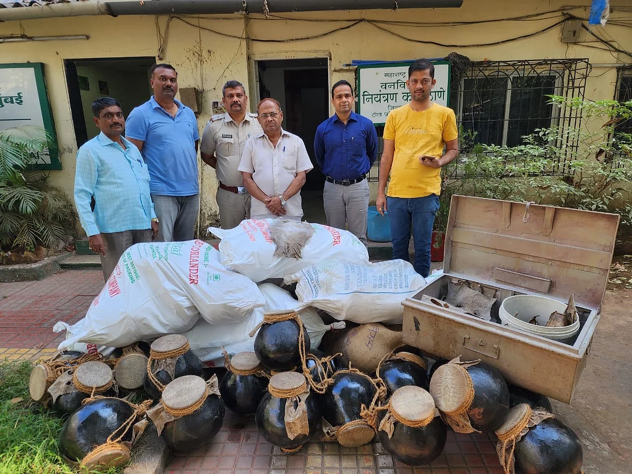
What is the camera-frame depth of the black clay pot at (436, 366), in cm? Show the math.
Edge pixels: (429, 377), (448, 360)
Real span across the line of sight ≈ 15.4 cm
Span in pixels = sqrt((448 - 429)^2 + (377 - 360)^2) = 25 px
Focal length ≈ 400 px
Distance from the camera = focal length * real span / span in pixels = 400 * 15.4 / 25 = 246.4 cm
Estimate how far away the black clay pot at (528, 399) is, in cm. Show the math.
Edge pixels: (509, 395), (550, 401)
Real span across the line of sight ≈ 21.3 cm
Span in pixels = sqrt((550 - 509)^2 + (401 - 395)^2) = 41 px
Distance from the camera = focal length * real span / span in pixels = 400 * 21.3 / 41 = 207.8 cm
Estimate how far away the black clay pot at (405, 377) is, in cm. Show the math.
Edge pixels: (379, 377), (427, 377)
Real span across the line of sight ≈ 27.3 cm
Span in pixels = 427 - 379 = 48 px
Distance from the camera = focal length * real span / span in pixels = 400 * 27.3 / 48 = 227.5 cm
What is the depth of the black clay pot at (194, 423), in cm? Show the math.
Edge pixels: (167, 444), (224, 407)
Real span across the line of sight ≈ 35.8 cm
Span in pixels = sqrt((224 - 167)^2 + (444 - 407)^2) = 68 px
Distance from the camera = focal length * real span / span in pixels = 400 * 35.8 / 68 = 210.6 cm
